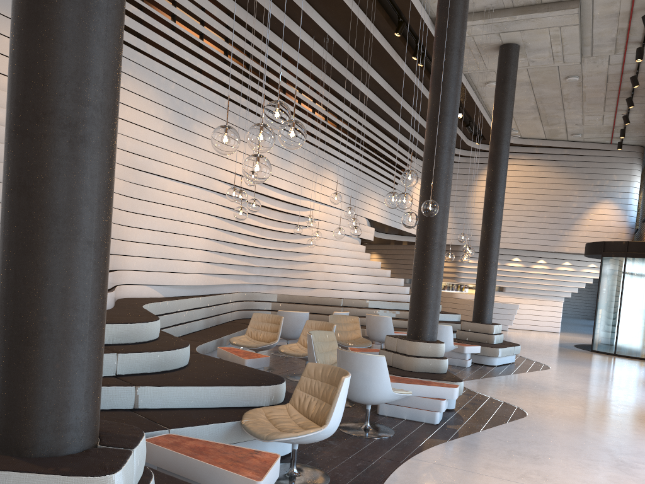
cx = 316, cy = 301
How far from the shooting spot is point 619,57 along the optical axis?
11.0 m

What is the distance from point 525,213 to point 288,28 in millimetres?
11490

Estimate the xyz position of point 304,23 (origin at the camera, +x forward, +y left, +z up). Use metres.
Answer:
(9.39, 0.19, 4.70)

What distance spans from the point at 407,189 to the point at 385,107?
147 inches

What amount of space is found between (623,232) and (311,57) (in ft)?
39.9

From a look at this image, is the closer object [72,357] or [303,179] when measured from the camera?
[72,357]

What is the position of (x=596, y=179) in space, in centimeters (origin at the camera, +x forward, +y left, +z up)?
(1744, -882, 386)

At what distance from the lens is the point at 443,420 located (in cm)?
585

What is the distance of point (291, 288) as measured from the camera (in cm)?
1164

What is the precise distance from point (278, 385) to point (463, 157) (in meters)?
15.8

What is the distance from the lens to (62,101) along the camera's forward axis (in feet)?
6.20

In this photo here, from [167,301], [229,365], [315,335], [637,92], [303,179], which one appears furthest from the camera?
[637,92]

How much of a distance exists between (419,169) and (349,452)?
14419 mm

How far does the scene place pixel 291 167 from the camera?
34.0 ft

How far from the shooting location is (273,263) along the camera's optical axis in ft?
36.9

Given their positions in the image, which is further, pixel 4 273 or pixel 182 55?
pixel 182 55

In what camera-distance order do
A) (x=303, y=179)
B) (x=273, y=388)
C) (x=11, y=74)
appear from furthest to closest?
1. (x=303, y=179)
2. (x=273, y=388)
3. (x=11, y=74)

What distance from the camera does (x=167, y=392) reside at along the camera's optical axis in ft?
12.9

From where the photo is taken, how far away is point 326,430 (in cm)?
365

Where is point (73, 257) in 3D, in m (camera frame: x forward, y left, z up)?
(1.95, 0.85, 0.16)

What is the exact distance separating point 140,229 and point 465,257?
5.46 meters

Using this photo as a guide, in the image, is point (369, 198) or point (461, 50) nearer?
point (461, 50)

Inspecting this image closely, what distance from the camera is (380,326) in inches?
385
